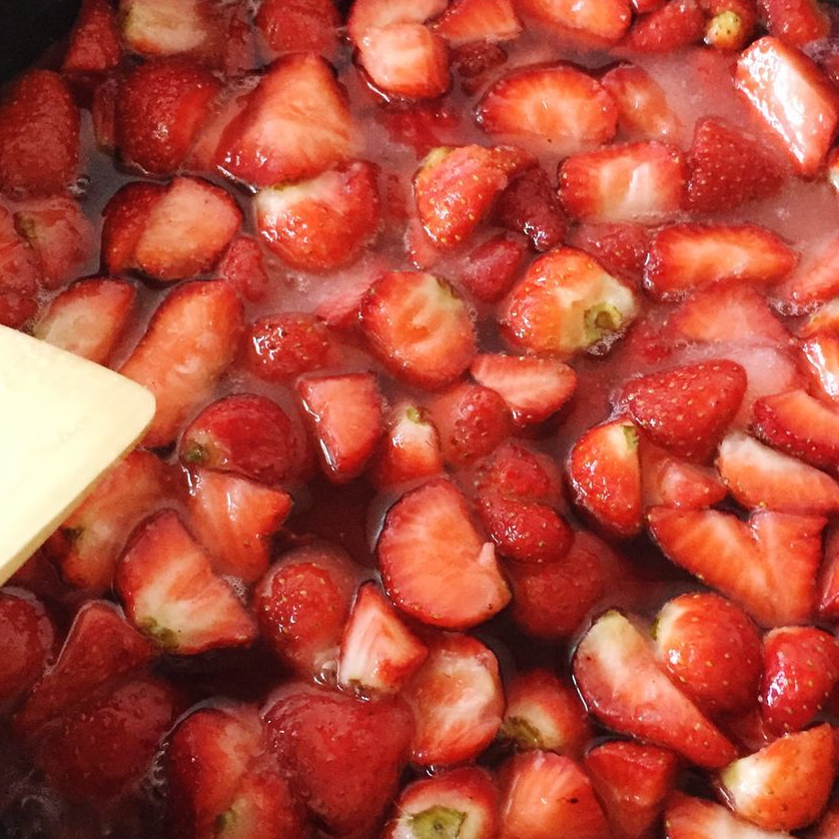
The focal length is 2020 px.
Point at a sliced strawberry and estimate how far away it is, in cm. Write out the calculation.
Pixel: (747, 557)
Edge pixels: (648, 521), (815, 582)
Size in the image = sqrt((815 - 648)**2 + (582 - 521)**2) = 178 px
Real size ~ 3.6 cm
Distance = focal length * real size / size in the image = 2020 * 3.6 / 178 = 40.9 cm
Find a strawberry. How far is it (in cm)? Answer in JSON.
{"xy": [229, 800], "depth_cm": 37.5}
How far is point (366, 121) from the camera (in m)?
0.458
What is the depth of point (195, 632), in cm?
39.2
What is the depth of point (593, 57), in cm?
47.5
